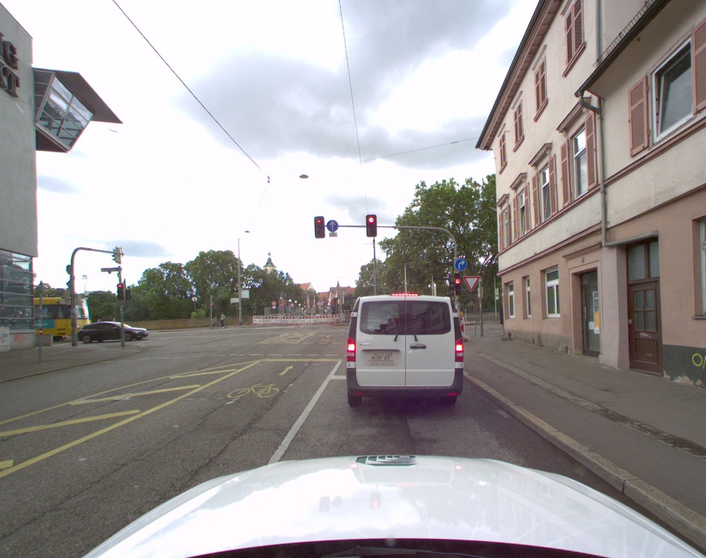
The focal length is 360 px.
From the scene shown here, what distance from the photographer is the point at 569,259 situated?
1100 centimetres

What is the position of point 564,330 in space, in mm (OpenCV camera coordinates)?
(6989, 1666, 11395)

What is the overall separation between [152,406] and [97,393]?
228 centimetres

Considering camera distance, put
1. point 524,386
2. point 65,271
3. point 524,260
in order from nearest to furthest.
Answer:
1. point 524,386
2. point 524,260
3. point 65,271

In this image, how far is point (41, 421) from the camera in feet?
18.5

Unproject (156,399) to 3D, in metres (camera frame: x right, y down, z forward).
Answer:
(-3.63, 2.24, 6.93)

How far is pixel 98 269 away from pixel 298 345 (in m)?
10.7

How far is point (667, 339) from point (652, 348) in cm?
95

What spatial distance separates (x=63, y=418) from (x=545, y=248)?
14.0 m

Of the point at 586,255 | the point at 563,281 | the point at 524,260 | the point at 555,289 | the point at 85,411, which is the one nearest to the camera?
the point at 85,411

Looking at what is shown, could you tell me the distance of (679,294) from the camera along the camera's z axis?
6683 mm

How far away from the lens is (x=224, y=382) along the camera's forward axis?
27.7 ft

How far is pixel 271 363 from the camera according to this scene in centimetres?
1128

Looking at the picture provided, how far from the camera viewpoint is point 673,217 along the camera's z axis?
6905 millimetres

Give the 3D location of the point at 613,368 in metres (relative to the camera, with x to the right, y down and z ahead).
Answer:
(6.43, 2.16, 8.34)

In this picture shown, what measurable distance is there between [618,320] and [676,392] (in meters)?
2.96

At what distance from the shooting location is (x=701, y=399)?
5.25m

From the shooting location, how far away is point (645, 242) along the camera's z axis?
7.93 metres

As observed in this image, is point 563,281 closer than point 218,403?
No

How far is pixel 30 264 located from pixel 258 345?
13426 mm

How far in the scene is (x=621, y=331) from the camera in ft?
27.6

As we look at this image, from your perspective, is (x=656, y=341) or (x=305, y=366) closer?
(x=656, y=341)

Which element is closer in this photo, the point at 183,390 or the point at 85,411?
the point at 85,411
